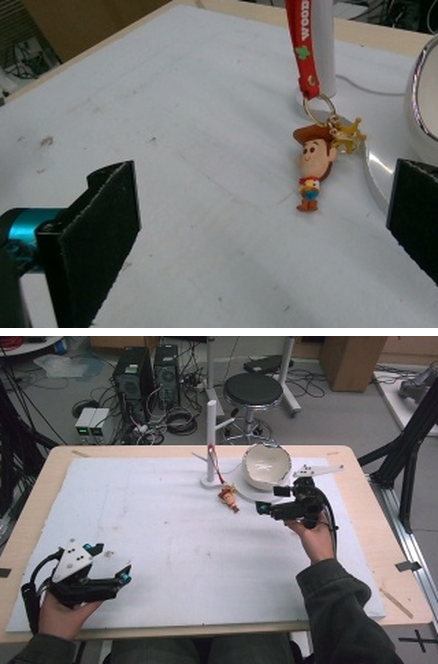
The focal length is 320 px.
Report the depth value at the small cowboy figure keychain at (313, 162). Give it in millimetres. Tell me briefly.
Close to 239 mm.
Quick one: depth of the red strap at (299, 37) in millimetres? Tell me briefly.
Around 221 mm.
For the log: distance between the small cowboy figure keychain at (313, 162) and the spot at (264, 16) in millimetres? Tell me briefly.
Somewhere around 342 mm.
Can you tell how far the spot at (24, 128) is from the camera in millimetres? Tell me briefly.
About 447 mm.
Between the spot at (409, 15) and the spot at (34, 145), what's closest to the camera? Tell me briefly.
The spot at (34, 145), it seems.
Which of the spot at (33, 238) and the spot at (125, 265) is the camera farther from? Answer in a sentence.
That's the spot at (125, 265).
